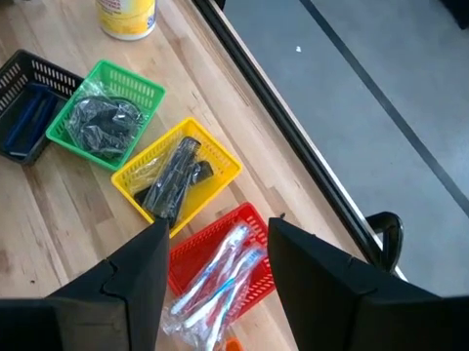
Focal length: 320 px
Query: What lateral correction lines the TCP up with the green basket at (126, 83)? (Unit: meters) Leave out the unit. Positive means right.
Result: -0.114
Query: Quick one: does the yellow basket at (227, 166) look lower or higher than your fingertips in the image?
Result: Higher.
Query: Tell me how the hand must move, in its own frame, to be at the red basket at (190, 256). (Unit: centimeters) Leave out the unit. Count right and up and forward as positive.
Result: [-1.4, -20.9, 28.4]
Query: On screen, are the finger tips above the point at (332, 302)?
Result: Yes.
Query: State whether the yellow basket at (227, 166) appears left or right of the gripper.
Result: right
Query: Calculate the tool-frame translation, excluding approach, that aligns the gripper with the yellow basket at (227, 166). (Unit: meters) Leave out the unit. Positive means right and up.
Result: [0.040, -0.096]
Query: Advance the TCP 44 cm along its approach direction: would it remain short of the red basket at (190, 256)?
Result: No.
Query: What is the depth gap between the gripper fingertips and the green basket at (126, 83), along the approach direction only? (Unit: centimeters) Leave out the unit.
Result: 41.9
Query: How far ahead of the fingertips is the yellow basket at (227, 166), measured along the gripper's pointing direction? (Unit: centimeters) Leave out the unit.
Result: 35.0
